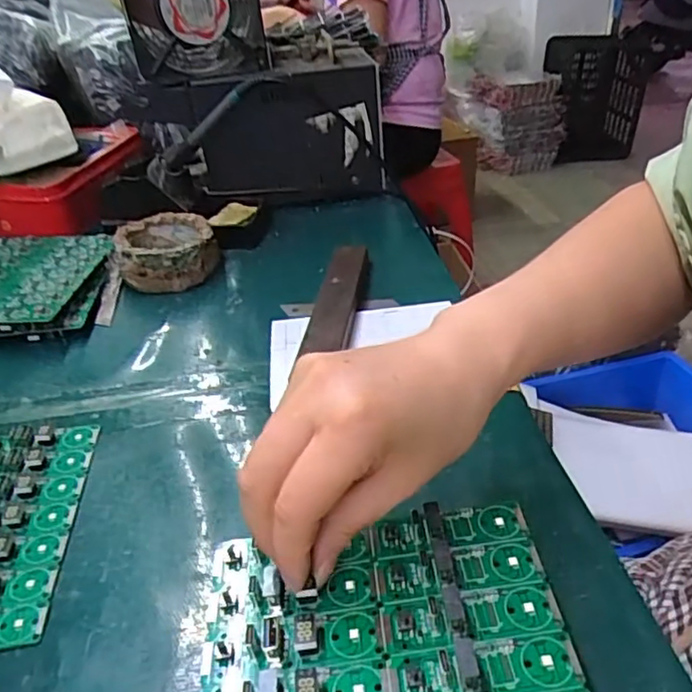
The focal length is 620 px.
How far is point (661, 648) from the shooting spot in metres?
0.262

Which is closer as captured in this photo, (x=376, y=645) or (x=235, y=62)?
(x=376, y=645)

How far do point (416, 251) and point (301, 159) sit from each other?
161 millimetres

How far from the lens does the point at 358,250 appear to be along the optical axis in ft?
1.834

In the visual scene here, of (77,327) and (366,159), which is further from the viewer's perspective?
(366,159)

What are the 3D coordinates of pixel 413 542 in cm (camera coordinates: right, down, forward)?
(3.0, 8.6, 26.9)

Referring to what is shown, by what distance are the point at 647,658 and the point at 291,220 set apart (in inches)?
20.28

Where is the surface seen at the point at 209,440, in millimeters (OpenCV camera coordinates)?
(-84, 59, 396)

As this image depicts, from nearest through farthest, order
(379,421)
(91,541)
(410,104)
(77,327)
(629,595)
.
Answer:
(379,421), (629,595), (91,541), (77,327), (410,104)

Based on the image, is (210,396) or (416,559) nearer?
(416,559)

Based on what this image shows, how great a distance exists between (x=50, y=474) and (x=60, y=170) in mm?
399

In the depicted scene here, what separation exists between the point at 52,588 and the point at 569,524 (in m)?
0.264

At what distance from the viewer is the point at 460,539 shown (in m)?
0.268

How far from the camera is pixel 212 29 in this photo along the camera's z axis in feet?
1.886

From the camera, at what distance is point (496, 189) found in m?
2.535

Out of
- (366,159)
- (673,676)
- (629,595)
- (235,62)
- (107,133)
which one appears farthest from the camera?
(107,133)

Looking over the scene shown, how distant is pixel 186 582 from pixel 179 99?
45.6cm

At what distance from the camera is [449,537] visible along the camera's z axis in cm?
26.9

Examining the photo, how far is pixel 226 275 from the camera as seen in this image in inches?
22.41

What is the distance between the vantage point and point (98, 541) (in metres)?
0.340

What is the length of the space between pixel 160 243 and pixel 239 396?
23.8cm

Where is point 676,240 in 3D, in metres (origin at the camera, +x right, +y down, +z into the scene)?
(0.178, -0.057, 0.325)

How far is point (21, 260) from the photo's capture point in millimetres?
561
